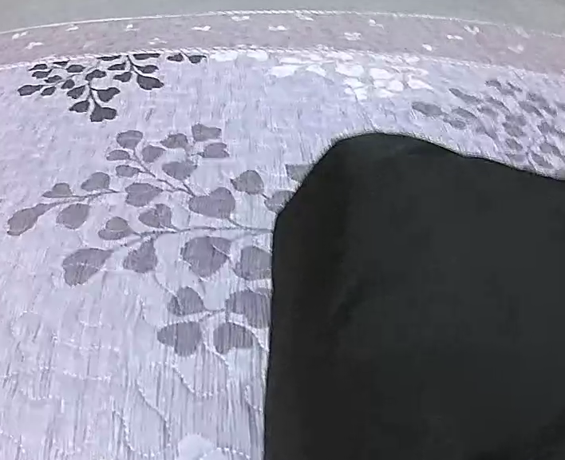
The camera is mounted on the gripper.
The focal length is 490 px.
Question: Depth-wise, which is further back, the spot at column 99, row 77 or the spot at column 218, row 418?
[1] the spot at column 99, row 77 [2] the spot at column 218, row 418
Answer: [1] the spot at column 99, row 77

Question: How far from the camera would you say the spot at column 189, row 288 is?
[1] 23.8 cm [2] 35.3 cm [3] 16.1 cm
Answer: [1] 23.8 cm

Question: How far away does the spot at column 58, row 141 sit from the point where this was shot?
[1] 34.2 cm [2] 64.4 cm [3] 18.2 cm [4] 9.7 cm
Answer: [1] 34.2 cm

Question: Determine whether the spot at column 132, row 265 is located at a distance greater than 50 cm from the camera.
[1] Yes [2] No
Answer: [2] No

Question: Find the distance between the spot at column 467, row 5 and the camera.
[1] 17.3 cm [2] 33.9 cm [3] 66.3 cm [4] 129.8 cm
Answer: [3] 66.3 cm

